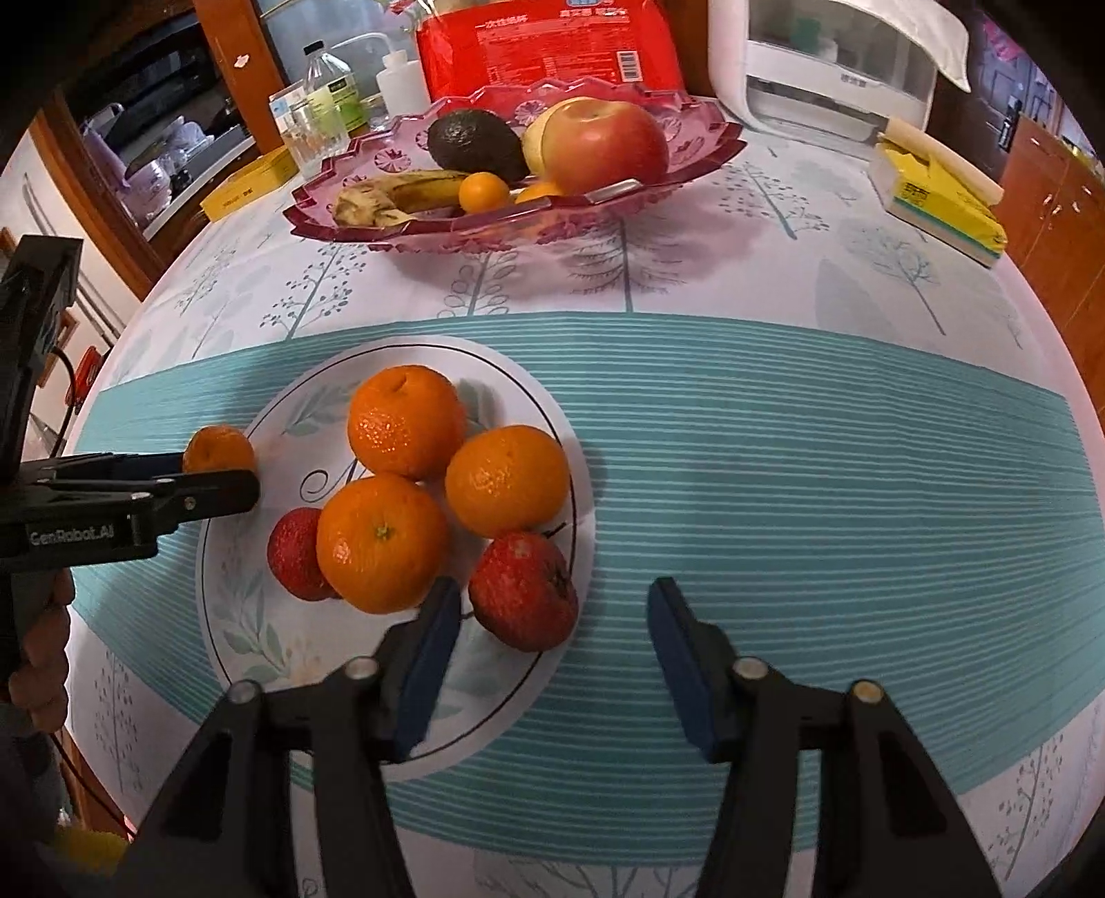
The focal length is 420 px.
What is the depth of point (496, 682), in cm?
12.8
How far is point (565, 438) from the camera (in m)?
0.165
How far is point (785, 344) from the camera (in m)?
0.174
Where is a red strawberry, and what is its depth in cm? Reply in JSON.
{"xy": [519, 587], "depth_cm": 11.1}
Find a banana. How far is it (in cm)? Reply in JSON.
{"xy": [385, 201], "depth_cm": 16.1}
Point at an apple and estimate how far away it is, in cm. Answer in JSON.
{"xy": [596, 144], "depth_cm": 15.6}
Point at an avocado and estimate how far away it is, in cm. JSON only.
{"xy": [466, 138], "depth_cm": 21.9}
